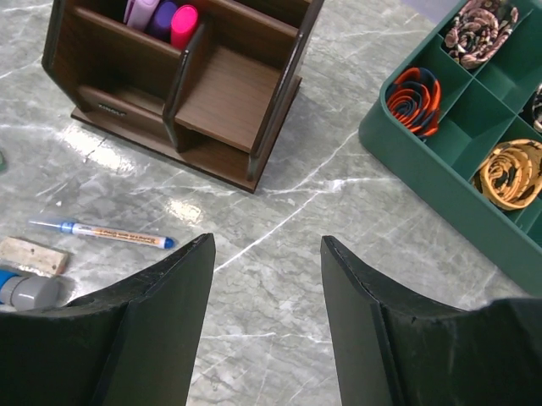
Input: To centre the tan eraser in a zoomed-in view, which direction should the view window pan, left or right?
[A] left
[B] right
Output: [A]
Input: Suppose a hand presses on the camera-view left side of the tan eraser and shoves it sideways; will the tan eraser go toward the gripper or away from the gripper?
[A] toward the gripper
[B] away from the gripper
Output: [A]
